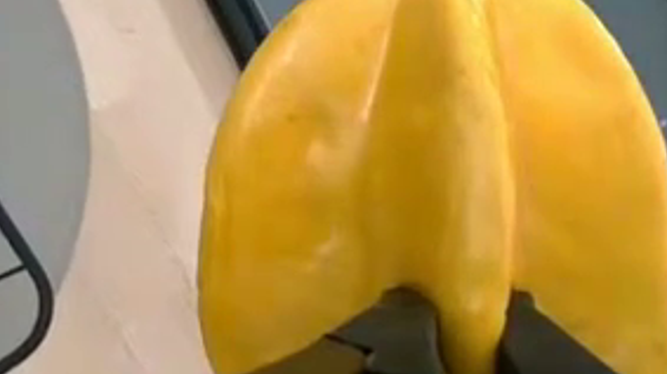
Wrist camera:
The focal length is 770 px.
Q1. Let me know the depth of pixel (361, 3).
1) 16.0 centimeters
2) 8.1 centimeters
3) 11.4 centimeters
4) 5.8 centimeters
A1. 3) 11.4 centimeters

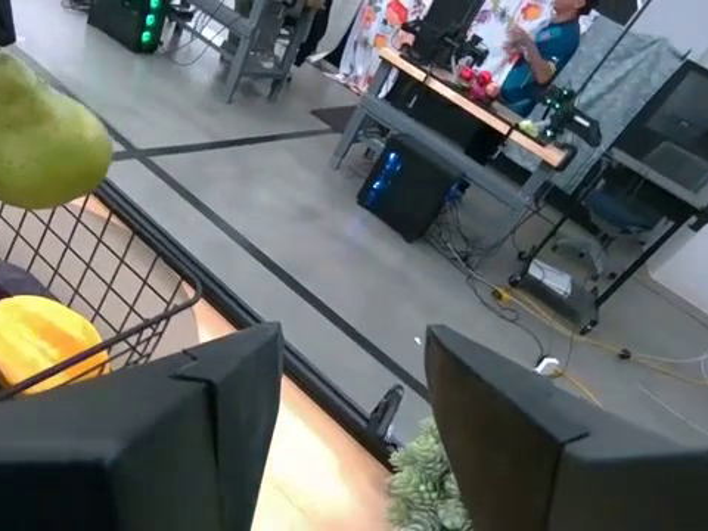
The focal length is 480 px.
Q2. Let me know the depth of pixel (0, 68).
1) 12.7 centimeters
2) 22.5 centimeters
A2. 2) 22.5 centimeters

